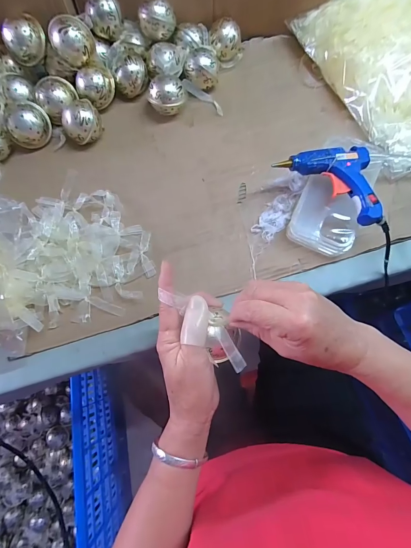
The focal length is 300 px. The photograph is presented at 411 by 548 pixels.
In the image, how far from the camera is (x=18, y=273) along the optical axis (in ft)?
1.21

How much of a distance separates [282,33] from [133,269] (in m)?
0.47

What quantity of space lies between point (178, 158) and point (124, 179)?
87 mm

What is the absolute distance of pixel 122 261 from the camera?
0.40 m

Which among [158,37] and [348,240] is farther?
[158,37]

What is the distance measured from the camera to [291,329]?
0.760 feet

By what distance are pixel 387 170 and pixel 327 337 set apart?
0.33 metres

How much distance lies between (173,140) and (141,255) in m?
0.19

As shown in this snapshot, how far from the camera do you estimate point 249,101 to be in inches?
18.92

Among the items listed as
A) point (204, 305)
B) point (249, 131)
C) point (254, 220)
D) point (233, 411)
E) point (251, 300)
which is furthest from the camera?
point (233, 411)

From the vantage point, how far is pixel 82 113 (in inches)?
16.50

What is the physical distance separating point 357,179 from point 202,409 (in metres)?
0.32

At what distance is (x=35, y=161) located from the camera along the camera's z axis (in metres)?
0.46

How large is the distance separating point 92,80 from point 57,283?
11.94 inches

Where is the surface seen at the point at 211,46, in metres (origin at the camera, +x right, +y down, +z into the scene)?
(0.009, -0.359, 0.472)

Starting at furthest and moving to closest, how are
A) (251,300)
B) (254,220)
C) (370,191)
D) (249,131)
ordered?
1. (249,131)
2. (254,220)
3. (370,191)
4. (251,300)

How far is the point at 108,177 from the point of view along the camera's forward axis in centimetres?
44.0

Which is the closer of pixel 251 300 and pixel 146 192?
pixel 251 300

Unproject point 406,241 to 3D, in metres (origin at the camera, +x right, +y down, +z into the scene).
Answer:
(0.281, -0.045, 0.419)

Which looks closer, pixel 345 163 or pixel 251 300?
pixel 251 300

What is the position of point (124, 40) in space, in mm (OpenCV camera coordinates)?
(-125, -359, 460)

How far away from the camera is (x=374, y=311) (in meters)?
0.71

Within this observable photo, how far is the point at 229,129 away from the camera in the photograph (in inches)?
18.43
